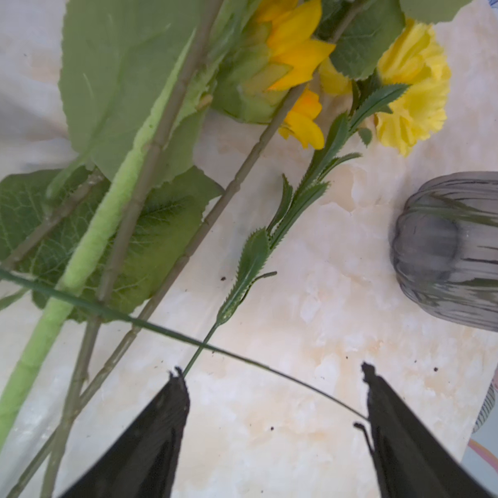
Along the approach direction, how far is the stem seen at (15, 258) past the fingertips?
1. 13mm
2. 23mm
2.
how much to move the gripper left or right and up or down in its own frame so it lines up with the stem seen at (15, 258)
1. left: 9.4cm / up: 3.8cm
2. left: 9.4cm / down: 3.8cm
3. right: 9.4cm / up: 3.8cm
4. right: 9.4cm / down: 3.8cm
1.
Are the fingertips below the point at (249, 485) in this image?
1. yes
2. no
2.
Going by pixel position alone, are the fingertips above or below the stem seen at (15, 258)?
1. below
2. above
1.
